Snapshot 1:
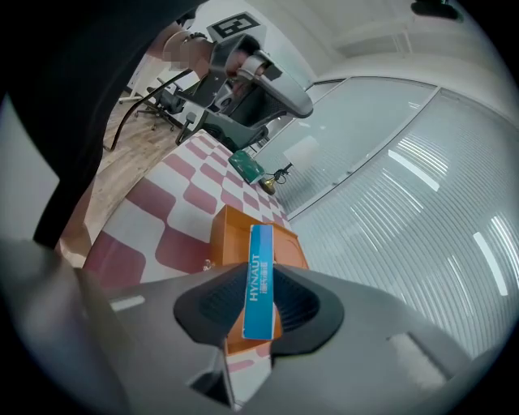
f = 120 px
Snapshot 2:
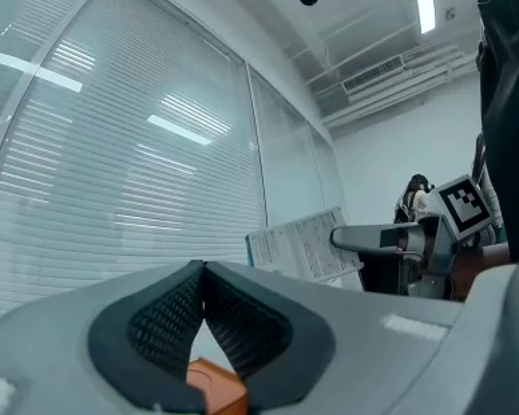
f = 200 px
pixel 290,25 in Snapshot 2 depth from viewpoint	2044 mm
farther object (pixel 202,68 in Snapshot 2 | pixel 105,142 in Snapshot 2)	pixel 202,68 in Snapshot 2
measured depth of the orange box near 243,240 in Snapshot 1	301 mm
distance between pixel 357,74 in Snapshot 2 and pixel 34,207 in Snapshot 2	3810 mm
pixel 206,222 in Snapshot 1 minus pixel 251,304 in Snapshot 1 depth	174 mm
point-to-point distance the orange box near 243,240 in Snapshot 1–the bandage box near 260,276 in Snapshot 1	214 mm
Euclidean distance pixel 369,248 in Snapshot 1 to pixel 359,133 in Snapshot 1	682 mm
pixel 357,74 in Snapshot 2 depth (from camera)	2728 mm
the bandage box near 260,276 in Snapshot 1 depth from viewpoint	94 mm
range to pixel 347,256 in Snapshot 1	412 mm
